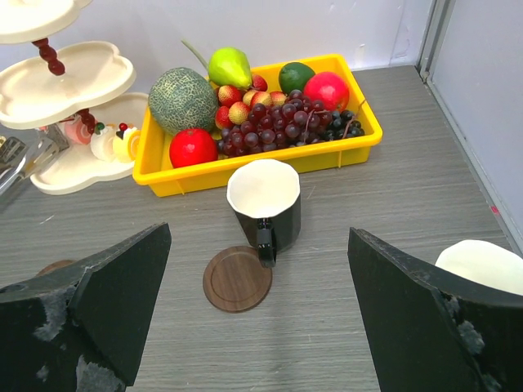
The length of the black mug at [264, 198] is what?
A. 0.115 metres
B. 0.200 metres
A
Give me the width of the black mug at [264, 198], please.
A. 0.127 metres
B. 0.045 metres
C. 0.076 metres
C
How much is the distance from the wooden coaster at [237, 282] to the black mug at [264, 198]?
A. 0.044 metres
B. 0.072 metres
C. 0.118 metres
C
